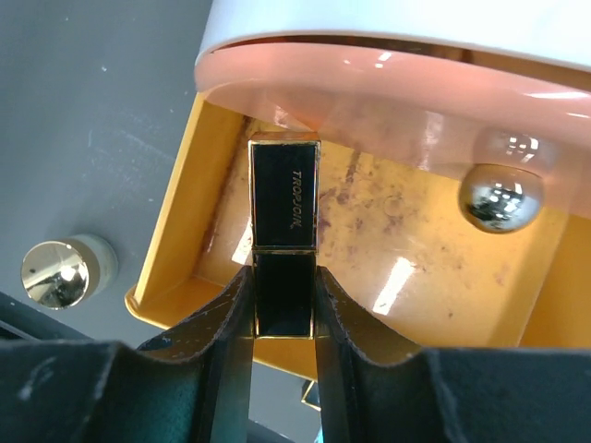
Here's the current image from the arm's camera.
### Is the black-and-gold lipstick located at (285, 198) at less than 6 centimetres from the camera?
no

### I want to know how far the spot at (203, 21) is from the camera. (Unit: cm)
The spot at (203, 21) sits about 30.4 centimetres away.

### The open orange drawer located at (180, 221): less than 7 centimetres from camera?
no

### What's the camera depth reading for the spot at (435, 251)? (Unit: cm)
Roughly 22.1 centimetres.

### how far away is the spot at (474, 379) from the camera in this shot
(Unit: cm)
Around 3.2 centimetres.

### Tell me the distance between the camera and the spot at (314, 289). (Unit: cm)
I'd estimate 12.9 centimetres.

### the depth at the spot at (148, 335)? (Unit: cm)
The depth is 33.1 centimetres.

